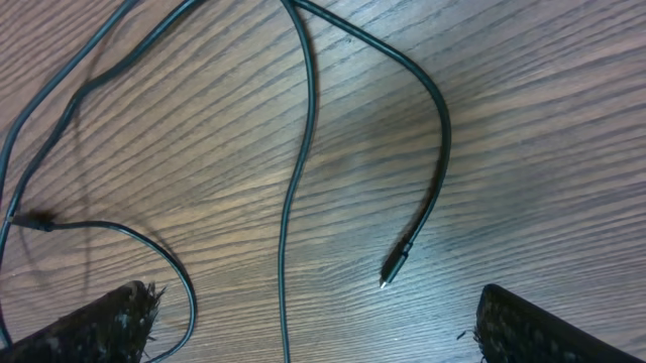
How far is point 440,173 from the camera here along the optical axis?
18.4 cm

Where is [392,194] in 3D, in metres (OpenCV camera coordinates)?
(0.043, 0.008, 0.197)

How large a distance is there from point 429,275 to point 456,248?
0.084 ft

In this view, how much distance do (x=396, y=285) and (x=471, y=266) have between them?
4.9cm

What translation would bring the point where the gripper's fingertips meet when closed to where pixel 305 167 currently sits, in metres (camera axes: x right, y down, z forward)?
(-0.009, -0.042, 0.109)

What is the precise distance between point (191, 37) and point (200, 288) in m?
0.182

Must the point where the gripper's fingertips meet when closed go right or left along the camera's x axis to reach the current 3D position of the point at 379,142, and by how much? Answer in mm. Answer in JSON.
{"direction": "right", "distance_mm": 34}

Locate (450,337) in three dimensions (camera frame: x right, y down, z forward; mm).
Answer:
(88, 106, 220)

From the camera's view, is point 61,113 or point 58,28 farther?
point 61,113

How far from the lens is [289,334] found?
9.88 inches

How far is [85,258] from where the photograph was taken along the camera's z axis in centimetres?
27.4

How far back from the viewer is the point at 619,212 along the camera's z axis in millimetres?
172

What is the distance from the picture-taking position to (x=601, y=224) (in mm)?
176

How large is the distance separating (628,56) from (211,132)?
22.2 cm

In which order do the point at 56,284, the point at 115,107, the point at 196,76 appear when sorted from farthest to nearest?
the point at 56,284 > the point at 115,107 > the point at 196,76

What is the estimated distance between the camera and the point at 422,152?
0.606 ft

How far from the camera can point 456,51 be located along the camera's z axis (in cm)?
16.5

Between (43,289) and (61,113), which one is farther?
(43,289)

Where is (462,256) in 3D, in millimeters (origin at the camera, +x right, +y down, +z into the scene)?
(87, 47, 199)

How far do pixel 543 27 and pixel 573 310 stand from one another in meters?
0.163

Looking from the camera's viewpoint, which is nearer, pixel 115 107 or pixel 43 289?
pixel 115 107

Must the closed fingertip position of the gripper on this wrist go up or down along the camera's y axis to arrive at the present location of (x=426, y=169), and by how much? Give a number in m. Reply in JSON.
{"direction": "up", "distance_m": 0.041}

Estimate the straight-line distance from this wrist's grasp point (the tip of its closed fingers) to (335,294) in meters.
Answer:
0.142

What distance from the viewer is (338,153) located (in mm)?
196

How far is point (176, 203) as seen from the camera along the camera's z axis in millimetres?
234

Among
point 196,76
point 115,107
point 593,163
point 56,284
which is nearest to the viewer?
point 593,163

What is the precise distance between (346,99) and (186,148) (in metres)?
0.112
